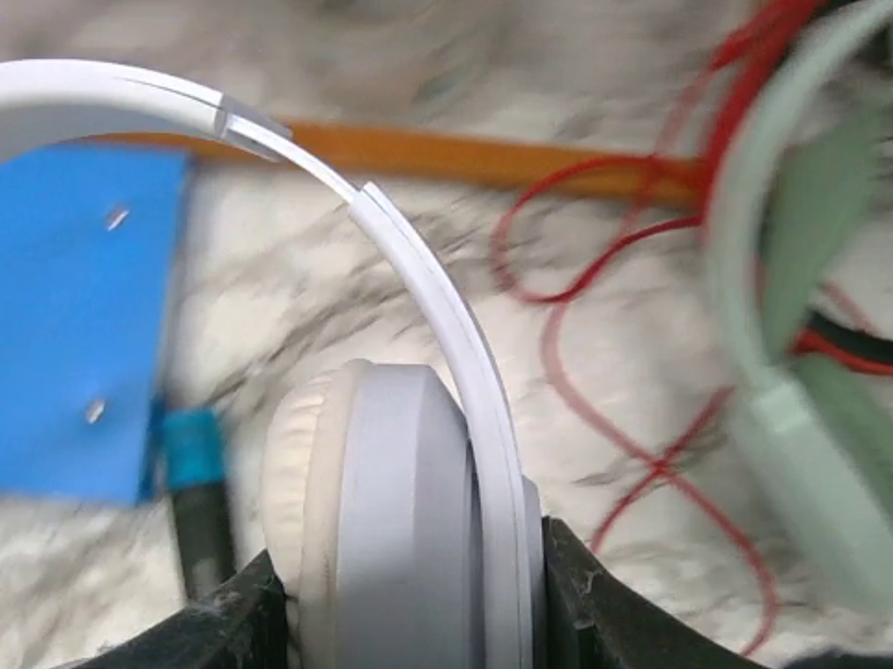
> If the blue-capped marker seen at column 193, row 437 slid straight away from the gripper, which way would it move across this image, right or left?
left
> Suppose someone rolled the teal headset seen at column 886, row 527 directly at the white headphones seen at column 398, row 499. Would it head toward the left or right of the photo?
left
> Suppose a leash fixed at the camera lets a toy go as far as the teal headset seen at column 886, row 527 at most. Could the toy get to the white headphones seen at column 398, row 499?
yes
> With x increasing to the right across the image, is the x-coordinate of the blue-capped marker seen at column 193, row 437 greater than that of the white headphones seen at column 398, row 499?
no
